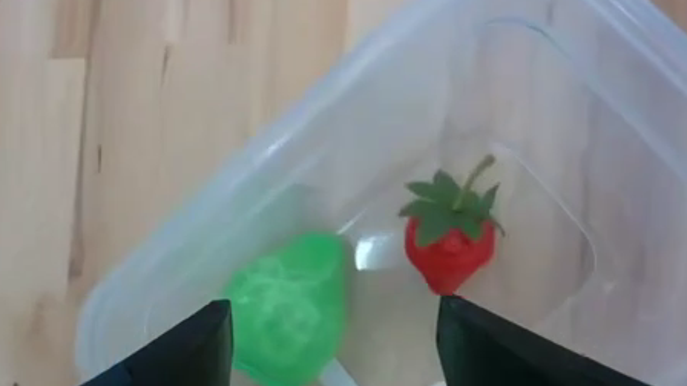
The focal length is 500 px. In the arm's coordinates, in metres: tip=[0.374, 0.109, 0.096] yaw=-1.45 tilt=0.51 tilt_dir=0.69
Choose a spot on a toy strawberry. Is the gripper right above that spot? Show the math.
Toy strawberry: at (450, 242)
Spot straight below the gripper: (383, 296)
Offset right in the picture ≈ 0.028 m
Offset up in the picture ≈ 0.021 m
Picture right, in the arm's axes = (cos(yaw), sin(yaw)) = (cos(-1.45), sin(-1.45)) = (0.121, -0.993)
Picture up, in the arm's axes = (-sin(yaw), cos(yaw)) = (0.993, 0.121)
Move = offset right × picture right + offset up × picture up = 0.028 × (0.121, -0.993) + 0.021 × (0.993, 0.121) = (0.024, -0.025) m
Goal = tip + move = (0.374, 0.109) + (0.024, -0.025) = (0.398, 0.084) m
Length of the move = √(0.024² + (-0.025)²) = 0.035 m
Lined up (within 0.02 m)? 0.035 ≥ 0.02, so no
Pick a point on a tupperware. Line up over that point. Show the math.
Tupperware: at (531, 68)
Spot straight below the gripper: (383, 296)
Offset right in the picture ≈ 0.060 m
Offset up in the picture ≈ 0.089 m
Picture right, in the arm's axes = (cos(yaw), sin(yaw)) = (cos(-1.45), sin(-1.45)) = (0.121, -0.993)
Picture up, in the arm's axes = (-sin(yaw), cos(yaw)) = (0.993, 0.121)
Move = offset right × picture right + offset up × picture up = 0.060 × (0.121, -0.993) + 0.089 × (0.993, 0.121) = (0.096, -0.049) m
Goal = tip + move = (0.374, 0.109) + (0.096, -0.049) = (0.470, 0.060) m
Length of the move = √(0.096² + (-0.049)²) = 0.108 m
Lined up to begin with (within 0.02 m)? 0.108 ≥ 0.02, so no
